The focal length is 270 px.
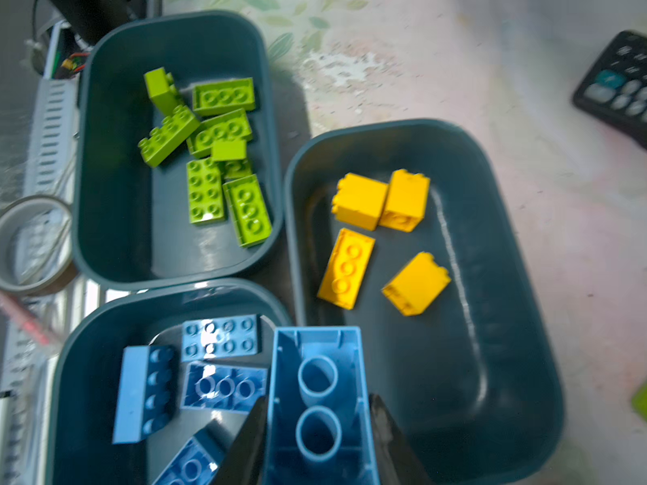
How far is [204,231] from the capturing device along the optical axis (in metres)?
0.269

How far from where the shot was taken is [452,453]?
194mm

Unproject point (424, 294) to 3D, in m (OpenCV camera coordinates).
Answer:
(0.081, 0.040, 0.223)

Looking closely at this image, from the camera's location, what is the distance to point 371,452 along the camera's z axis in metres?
0.075

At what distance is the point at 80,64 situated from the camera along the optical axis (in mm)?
321

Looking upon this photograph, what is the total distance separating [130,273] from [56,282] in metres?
0.071

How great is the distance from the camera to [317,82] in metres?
0.326

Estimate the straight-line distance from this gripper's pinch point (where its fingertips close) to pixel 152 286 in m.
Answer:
0.155

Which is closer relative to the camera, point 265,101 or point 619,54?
point 265,101

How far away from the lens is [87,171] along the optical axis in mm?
222

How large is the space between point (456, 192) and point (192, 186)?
0.842 ft

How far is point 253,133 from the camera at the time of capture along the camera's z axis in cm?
30.1

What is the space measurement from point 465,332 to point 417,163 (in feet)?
0.502

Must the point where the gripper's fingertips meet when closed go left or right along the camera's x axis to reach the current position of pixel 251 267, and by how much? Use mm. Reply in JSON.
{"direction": "left", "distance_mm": 49}

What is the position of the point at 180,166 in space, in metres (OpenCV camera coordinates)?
(-0.152, -0.075, 0.288)

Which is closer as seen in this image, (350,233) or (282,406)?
(282,406)

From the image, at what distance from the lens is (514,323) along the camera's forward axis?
0.209 metres

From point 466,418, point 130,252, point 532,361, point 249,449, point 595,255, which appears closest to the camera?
point 249,449

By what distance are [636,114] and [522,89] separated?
0.104 meters

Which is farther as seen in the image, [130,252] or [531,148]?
[531,148]

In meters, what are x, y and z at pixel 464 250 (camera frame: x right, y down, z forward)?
(0.129, 0.008, 0.259)

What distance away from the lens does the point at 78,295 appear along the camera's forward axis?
9.75 inches

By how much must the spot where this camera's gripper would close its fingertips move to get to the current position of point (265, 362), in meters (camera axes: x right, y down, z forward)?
(-0.047, 0.045, 0.143)

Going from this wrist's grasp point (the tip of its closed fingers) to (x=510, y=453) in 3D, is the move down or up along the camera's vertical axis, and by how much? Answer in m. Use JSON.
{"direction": "down", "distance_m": 0.076}

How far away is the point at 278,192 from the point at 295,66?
19.9cm

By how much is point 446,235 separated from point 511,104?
0.569ft

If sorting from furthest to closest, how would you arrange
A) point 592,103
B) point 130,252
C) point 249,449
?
point 592,103, point 130,252, point 249,449
